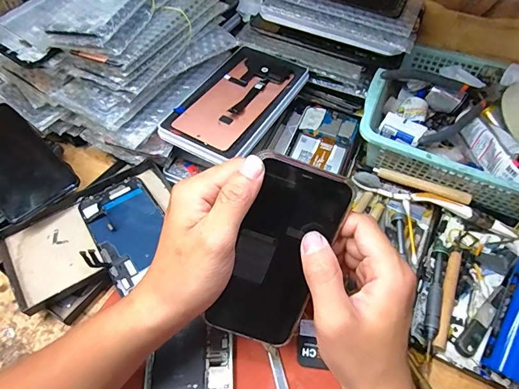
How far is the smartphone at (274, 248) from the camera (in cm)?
27.7
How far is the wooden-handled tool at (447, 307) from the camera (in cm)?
35.4
